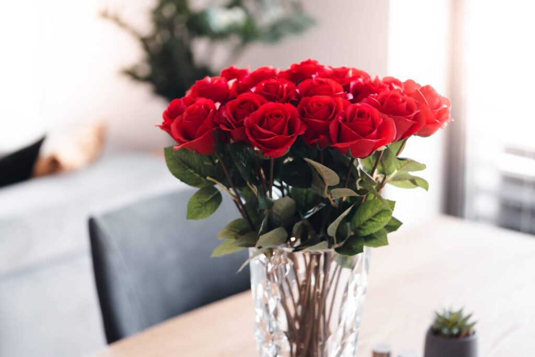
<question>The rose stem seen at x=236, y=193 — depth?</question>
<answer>The camera is 115 cm from the rose stem seen at x=236, y=193.</answer>
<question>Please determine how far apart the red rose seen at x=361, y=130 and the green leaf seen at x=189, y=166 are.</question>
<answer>Straight line: 24 cm.</answer>
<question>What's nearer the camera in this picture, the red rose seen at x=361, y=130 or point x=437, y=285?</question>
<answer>The closer one is the red rose seen at x=361, y=130.</answer>
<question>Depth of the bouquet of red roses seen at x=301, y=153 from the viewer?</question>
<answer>About 110 cm.</answer>
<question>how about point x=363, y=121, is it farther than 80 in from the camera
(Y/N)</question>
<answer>N</answer>
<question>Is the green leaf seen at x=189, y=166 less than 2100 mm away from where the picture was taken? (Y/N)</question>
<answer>Y</answer>
